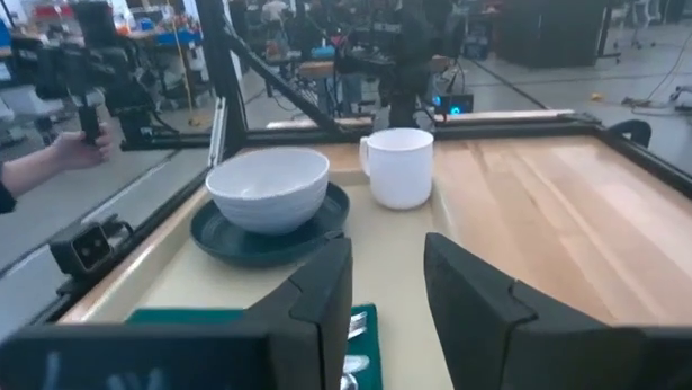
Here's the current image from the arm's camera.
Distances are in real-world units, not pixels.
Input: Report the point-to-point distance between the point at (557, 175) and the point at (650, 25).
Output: about 531.9 centimeters
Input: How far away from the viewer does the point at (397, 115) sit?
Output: about 72.6 centimeters
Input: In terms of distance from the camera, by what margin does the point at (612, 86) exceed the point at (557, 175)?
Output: about 307.0 centimeters
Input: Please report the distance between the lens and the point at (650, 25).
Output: about 424.9 centimeters
